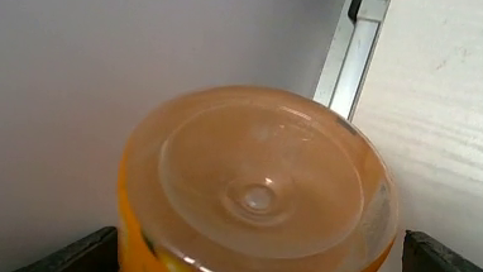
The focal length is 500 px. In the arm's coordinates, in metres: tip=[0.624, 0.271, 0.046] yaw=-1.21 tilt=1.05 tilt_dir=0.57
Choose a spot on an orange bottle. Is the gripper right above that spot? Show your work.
Orange bottle: pixel (257, 203)
Where the gripper would land: (262, 241)
Error right in the image ~ 0.010 m
Error up in the image ~ 0.009 m
Image right, in the arm's axes = (cos(yaw), sin(yaw)) = (cos(-1.21), sin(-1.21)) = (0.353, -0.936)
Image up, in the arm's axes = (-sin(yaw), cos(yaw)) = (0.936, 0.353)
Move = error right * image right + error up * image up = 0.010 * (0.353, -0.936) + 0.009 * (0.936, 0.353) = (0.012, -0.006) m
New position = tip + move = (0.624, 0.271) + (0.012, -0.006) = (0.636, 0.265) m
Length of the move = sqrt(0.012**2 + (-0.006)**2) = 0.013 m
Lined up (within 0.02 m)? 0.013 < 0.02, so yes
